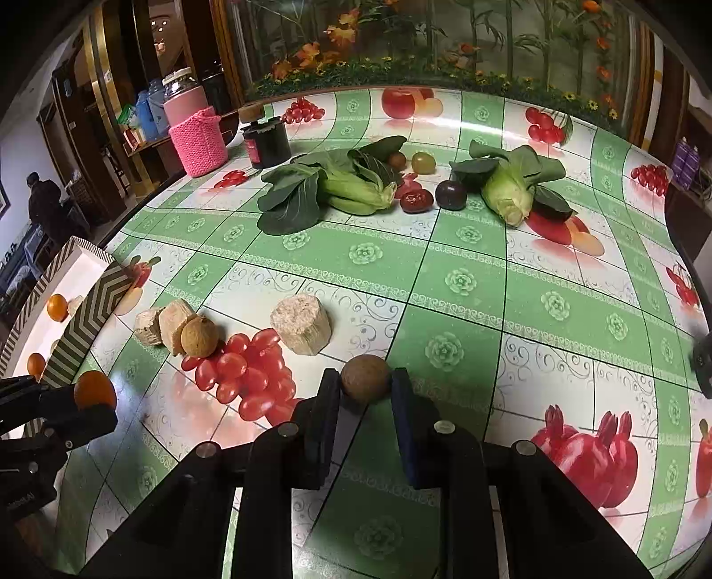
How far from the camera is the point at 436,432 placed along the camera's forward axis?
7.6 centimetres

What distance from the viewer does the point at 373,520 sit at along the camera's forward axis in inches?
3.59

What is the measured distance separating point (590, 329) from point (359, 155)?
0.235 meters

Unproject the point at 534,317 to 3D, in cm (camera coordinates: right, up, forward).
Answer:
(10.5, -0.7, 14.5)

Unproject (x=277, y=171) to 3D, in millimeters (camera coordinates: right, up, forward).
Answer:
(-84, 131, 233)

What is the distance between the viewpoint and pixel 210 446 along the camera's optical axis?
6.7 cm

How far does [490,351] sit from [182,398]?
0.586 ft

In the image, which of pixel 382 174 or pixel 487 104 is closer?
pixel 382 174

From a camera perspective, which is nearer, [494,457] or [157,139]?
[494,457]

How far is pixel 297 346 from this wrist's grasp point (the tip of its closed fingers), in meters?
0.040

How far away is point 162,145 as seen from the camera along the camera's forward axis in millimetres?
1030

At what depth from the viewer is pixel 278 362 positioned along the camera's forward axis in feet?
0.466

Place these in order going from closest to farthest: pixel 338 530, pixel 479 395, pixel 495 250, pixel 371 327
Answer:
pixel 338 530, pixel 479 395, pixel 371 327, pixel 495 250

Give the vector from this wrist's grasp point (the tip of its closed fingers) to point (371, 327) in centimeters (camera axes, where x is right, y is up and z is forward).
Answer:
(0.3, 2.5, 2.1)

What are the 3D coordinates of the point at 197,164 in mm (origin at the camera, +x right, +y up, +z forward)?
(-256, 219, 323)

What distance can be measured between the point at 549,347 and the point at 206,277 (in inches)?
9.63

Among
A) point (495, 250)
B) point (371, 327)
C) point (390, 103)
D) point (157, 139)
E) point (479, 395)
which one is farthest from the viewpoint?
point (157, 139)

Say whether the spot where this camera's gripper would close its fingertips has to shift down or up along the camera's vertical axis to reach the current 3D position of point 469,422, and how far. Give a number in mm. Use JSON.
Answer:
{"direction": "down", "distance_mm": 18}

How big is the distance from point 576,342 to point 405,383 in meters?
0.117

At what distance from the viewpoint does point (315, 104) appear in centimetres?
35.8

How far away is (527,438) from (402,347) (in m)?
0.082

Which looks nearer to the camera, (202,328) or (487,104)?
(202,328)

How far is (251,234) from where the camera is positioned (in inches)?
8.52

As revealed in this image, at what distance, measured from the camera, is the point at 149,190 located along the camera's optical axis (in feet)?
4.877

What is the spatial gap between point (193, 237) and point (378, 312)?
0.678 ft

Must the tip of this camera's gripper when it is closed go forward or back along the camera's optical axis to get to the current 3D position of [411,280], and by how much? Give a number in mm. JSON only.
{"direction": "forward", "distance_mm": 39}

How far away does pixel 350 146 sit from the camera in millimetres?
326
